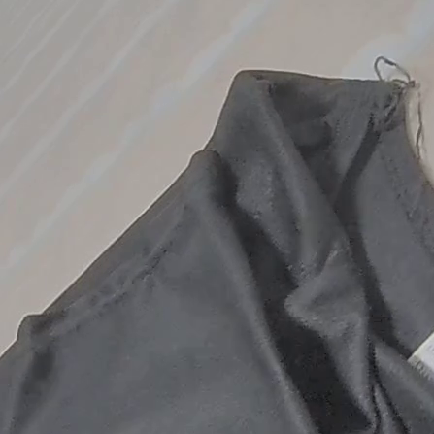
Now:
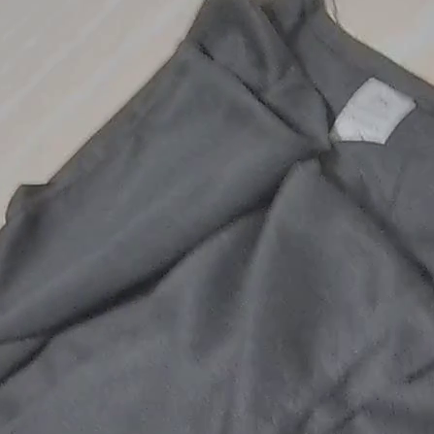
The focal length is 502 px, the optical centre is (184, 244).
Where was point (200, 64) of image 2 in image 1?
[210, 217]
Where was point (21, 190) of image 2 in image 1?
[28, 321]
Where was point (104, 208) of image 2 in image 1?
[114, 368]
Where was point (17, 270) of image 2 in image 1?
[30, 412]
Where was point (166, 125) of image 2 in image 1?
[183, 278]
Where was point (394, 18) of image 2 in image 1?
out of view
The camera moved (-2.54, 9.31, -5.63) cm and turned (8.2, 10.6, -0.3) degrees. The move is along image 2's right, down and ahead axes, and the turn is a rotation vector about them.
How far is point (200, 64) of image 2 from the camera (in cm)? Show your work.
Match in image 1: (210, 217)
Lens distortion: too large to triangulate
Depth by eye ≈ 20.7 cm
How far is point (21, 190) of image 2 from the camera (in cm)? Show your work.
Match in image 1: (28, 321)
Lens distortion: too large to triangulate
Depth by eye ≈ 25.5 cm
